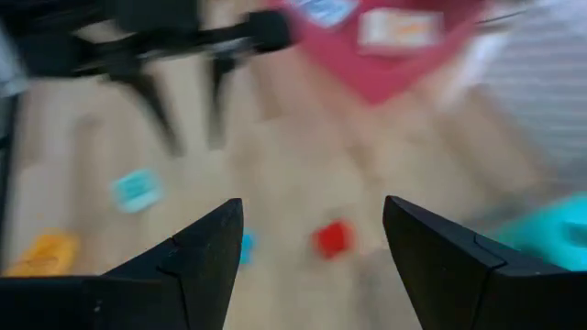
Estimate the distance that separates the spot at pixel (x=118, y=52) and the spot at pixel (x=164, y=133). (in mm)
Answer: Just about 64 millimetres.
quick check: the spot at pixel (x=249, y=41) or the spot at pixel (x=247, y=62) closer to cam?
Answer: The spot at pixel (x=249, y=41) is closest.
How far is the spot at pixel (x=260, y=120) beyond the spot at pixel (x=297, y=314) as seen from the camera (mm)?
Answer: My estimate is 101 millimetres.
depth of the spot at pixel (x=95, y=64)
(in mm)
Answer: It's roughly 211 millimetres from the lens.
If you measured from the camera, would the spot at pixel (x=164, y=133) or the spot at pixel (x=118, y=52) be closer?
Answer: That would be the spot at pixel (x=118, y=52).
